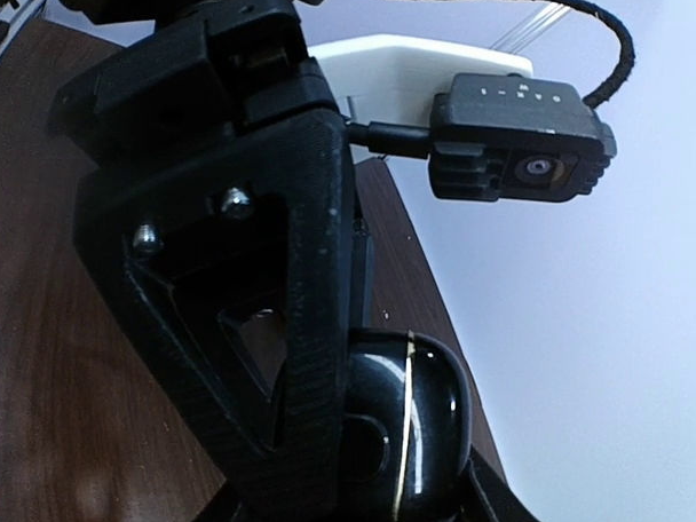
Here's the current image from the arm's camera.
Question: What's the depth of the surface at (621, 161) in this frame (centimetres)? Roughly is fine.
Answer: 50cm.

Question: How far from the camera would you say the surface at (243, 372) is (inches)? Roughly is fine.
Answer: 3in.

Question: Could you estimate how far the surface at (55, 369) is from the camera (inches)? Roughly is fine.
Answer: 8in.

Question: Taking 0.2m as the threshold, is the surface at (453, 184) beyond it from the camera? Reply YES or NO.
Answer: NO.

